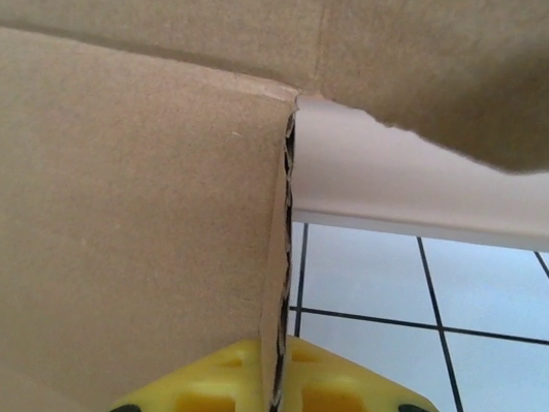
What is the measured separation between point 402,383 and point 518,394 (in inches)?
2.77

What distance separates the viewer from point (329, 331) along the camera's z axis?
0.920 feet

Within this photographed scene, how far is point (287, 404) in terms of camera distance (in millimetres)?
63

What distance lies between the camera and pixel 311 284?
1.029ft

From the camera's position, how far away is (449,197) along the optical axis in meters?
0.384

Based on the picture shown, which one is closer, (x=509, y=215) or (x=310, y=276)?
(x=310, y=276)

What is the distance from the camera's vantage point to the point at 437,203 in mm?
388

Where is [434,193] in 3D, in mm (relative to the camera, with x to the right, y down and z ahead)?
(148, -11, 382)

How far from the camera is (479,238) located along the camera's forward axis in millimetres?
373

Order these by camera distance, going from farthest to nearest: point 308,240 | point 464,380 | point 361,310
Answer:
point 308,240 → point 361,310 → point 464,380

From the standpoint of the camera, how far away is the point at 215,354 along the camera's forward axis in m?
0.080

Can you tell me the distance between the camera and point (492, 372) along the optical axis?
264 mm

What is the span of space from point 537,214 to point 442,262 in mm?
118

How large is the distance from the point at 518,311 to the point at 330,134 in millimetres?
200

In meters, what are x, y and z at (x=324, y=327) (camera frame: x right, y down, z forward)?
(0.035, 0.084, 0.283)

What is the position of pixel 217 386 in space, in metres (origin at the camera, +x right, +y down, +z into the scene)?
(-0.010, 0.031, 0.069)

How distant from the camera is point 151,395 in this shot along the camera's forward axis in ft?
0.214

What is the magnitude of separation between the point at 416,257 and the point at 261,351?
0.951ft

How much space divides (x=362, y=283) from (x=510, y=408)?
11.9 cm

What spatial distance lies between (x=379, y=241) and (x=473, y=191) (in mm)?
102

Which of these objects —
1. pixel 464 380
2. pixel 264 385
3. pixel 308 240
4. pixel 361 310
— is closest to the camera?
pixel 264 385

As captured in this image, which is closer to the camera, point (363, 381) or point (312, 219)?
point (363, 381)

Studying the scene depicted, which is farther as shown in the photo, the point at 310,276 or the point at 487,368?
the point at 310,276
